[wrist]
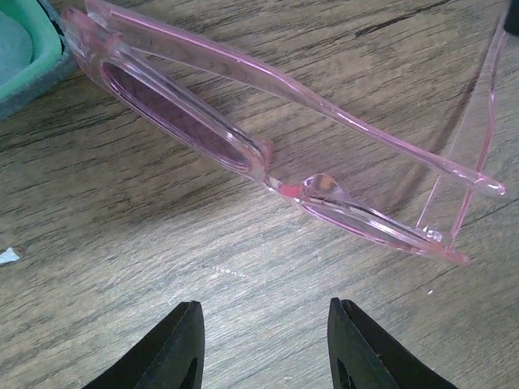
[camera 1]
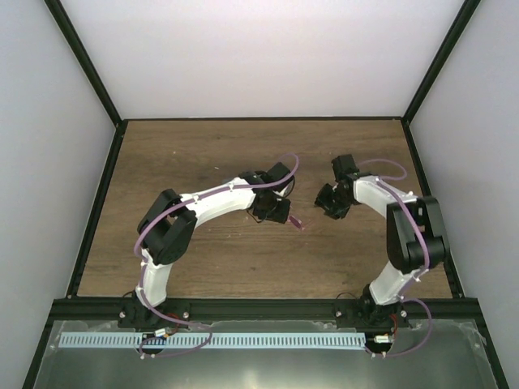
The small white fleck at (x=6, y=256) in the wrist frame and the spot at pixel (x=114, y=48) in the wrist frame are 81 mm apart.
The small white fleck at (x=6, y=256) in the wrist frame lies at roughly 118 mm from the camera.
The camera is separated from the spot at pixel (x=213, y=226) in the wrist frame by 135 mm.
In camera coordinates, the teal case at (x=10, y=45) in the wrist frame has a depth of 101 mm.
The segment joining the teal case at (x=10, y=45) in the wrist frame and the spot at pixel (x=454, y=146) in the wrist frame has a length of 176 mm.
